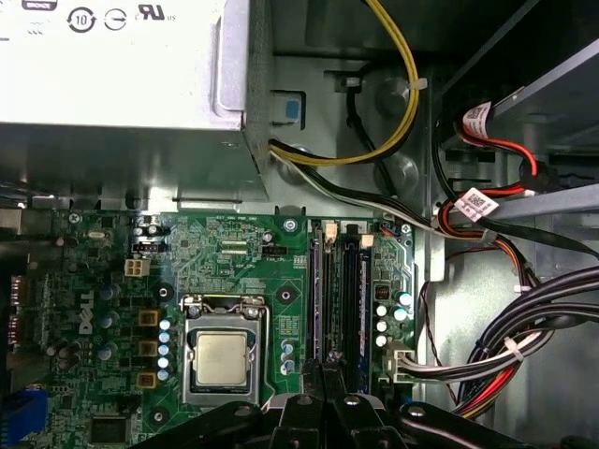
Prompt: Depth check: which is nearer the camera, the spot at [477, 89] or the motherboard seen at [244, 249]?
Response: That's the spot at [477, 89].

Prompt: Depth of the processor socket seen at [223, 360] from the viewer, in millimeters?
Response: 221 millimeters.

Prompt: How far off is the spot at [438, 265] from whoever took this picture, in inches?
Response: Looks like 9.5 inches.

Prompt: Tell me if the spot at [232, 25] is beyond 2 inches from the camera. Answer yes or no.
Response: Yes.

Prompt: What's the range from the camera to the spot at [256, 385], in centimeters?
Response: 22.2 centimeters.

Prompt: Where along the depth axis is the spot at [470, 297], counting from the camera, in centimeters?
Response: I'd say 24.8 centimeters.

